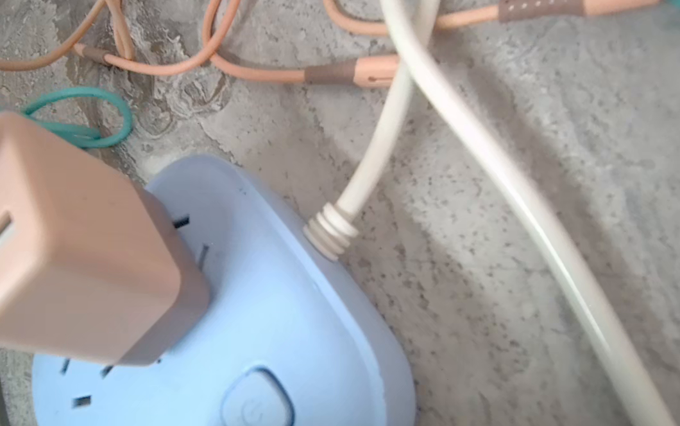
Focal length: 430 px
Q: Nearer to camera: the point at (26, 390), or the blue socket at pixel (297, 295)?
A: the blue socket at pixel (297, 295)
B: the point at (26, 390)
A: A
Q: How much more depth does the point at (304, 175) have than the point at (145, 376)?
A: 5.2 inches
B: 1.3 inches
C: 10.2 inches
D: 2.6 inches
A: B
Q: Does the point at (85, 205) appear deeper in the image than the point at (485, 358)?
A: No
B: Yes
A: A
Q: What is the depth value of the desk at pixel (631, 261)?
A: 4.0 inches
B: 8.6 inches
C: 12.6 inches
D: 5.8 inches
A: A
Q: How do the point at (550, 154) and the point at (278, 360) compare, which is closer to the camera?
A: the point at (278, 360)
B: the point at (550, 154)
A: A
